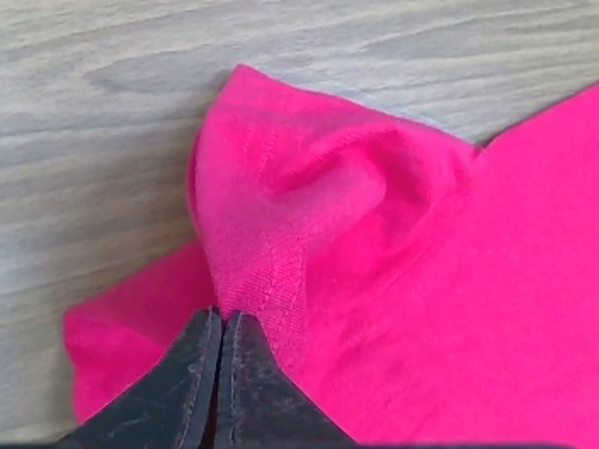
Depth-wise, how much farther is the point at x=473, y=216 than the point at x=191, y=34 in m? Format: JSON Answer: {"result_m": 0.039}
Tell me the distance from the camera to the point at x=507, y=223. (in m) Format: JSON Answer: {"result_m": 0.301}
Estimate the camera's range to the point at x=589, y=218. (in m) Format: JSON Answer: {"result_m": 0.320}
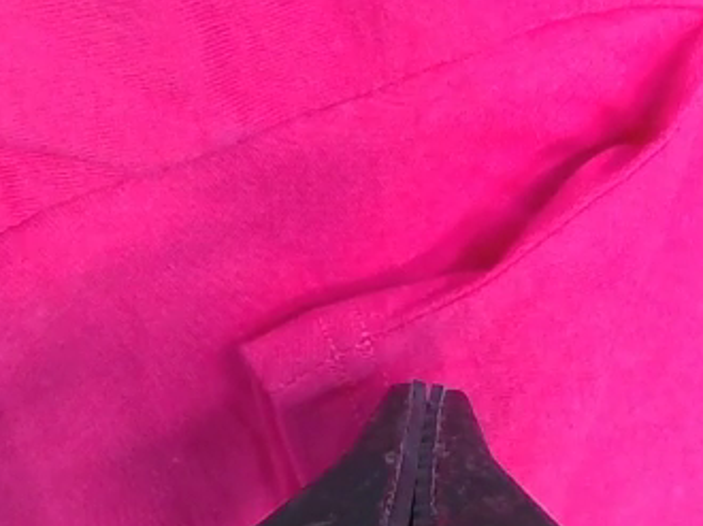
Depth-wise, how much farther is the point at x=593, y=62 than the point at x=124, y=109 in m? Format: JSON Answer: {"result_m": 0.027}
Tell me the distance from the camera to the point at x=354, y=475. (in m) Format: JSON Answer: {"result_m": 0.099}
Estimate the camera's range to the point at x=75, y=256. (in m) Format: JSON Answer: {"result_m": 0.139}
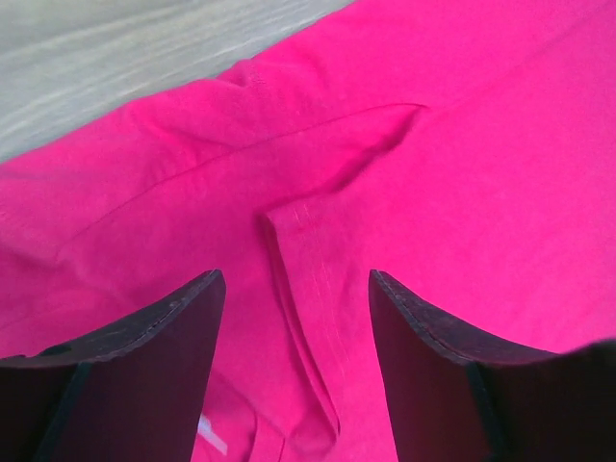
Tell me the distance from the camera to the point at x=236, y=218. (in m) Format: JSON Answer: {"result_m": 0.201}
Estimate the camera's range to the point at x=212, y=192. (in m) Format: JSON Answer: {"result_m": 0.192}
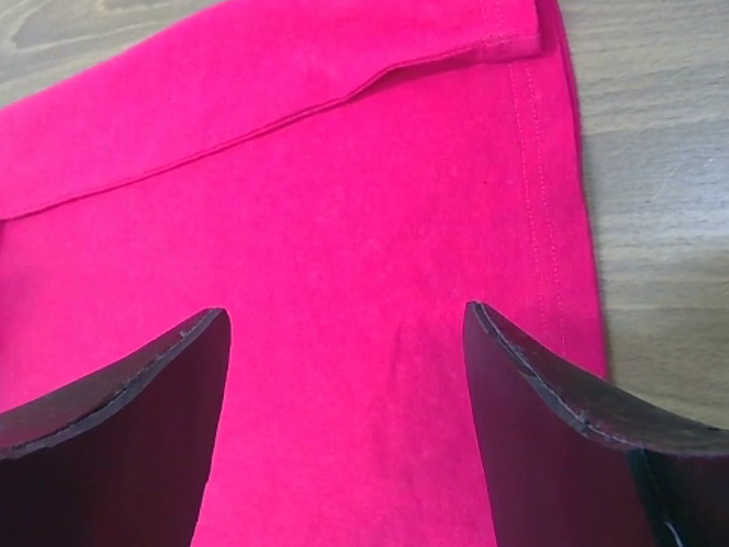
Tell me the distance from the camera to the point at x=720, y=62. (in m) Format: JSON Answer: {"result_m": 0.204}
Estimate the camera's range to the point at x=646, y=253. (in m) Format: JSON Answer: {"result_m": 0.218}
